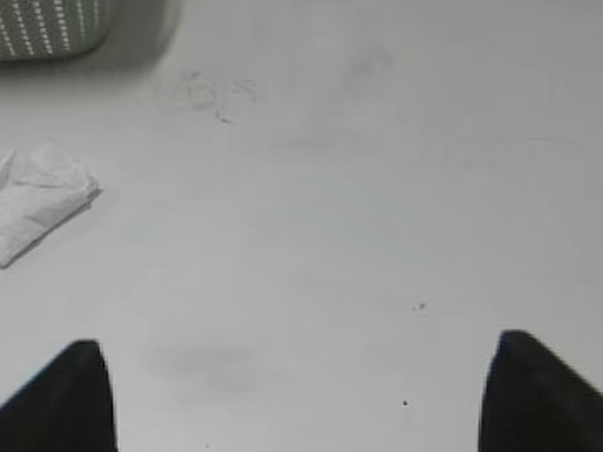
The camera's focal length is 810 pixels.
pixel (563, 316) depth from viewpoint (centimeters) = 38.2
